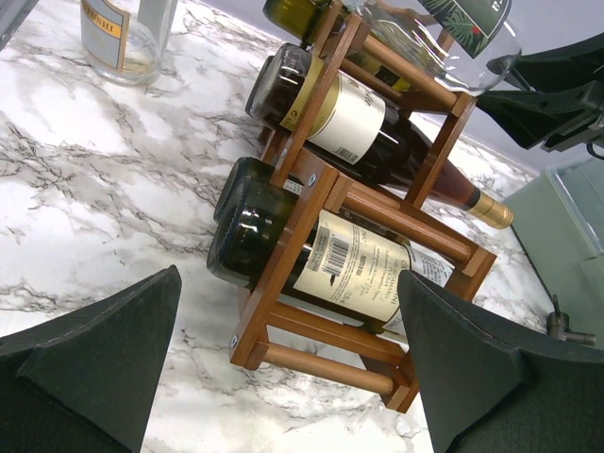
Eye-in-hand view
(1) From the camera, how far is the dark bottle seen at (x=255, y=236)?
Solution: Approx. 9.1 inches
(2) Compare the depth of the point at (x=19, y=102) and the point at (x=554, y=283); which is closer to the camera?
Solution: The point at (x=19, y=102)
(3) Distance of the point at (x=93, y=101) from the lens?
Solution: Approx. 16.2 inches
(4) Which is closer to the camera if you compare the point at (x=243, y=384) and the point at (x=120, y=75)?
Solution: The point at (x=243, y=384)
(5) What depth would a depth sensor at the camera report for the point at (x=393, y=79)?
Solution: Approx. 16.1 inches
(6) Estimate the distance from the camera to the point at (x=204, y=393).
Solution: Approx. 13.5 inches
